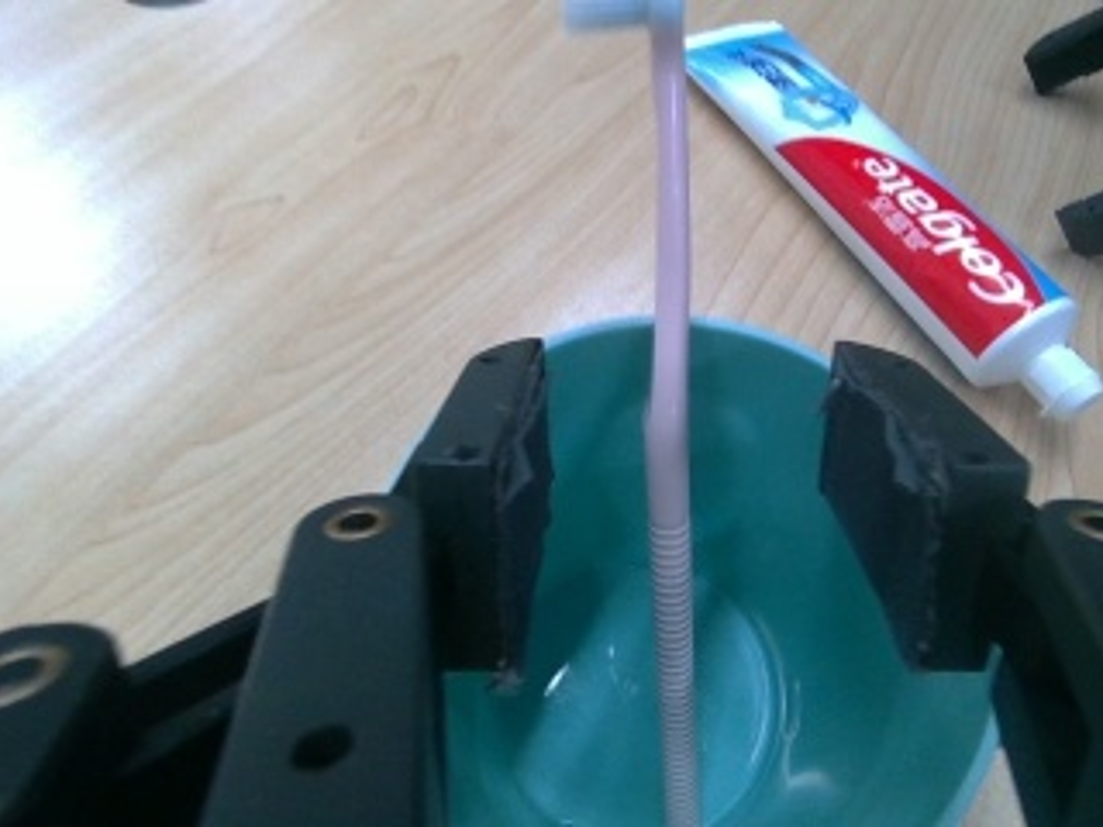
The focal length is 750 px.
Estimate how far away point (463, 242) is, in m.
0.257
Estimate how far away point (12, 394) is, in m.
0.214
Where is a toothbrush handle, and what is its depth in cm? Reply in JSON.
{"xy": [670, 346], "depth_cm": 10.6}
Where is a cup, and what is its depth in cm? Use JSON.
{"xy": [739, 570], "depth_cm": 17.5}
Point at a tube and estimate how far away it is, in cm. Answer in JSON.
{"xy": [894, 191], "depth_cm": 24.5}
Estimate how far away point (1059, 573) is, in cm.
6.6
